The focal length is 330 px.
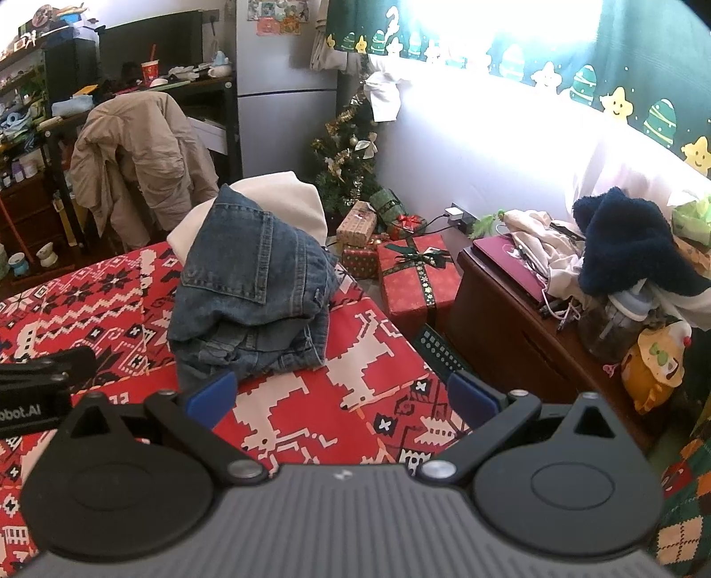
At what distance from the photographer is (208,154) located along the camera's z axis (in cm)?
108.2

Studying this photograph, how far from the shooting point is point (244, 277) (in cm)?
37.4

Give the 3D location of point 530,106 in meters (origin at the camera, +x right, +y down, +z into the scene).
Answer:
(0.459, -0.456, 0.619)

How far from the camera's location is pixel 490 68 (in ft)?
1.969

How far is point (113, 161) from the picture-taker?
886 millimetres

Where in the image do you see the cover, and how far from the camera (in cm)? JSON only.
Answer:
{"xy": [311, 409], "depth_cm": 33.6}

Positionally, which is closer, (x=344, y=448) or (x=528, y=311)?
(x=344, y=448)

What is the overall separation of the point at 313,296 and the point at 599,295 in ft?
1.449

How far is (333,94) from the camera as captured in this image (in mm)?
1480

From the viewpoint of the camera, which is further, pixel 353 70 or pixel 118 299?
pixel 353 70

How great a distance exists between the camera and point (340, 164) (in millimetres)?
1399

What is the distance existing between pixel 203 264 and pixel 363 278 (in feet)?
3.018

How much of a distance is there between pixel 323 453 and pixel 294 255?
233 mm

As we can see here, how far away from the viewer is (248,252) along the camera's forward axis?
379 millimetres

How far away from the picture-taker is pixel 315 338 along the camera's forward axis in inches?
15.84

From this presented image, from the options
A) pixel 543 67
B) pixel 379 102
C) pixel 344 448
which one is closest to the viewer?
pixel 344 448

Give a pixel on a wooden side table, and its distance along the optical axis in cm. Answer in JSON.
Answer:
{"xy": [529, 305], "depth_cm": 50.5}

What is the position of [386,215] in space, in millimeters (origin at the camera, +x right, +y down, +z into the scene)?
(171, -309, 1290)

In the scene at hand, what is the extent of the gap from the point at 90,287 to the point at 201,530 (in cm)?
61.3
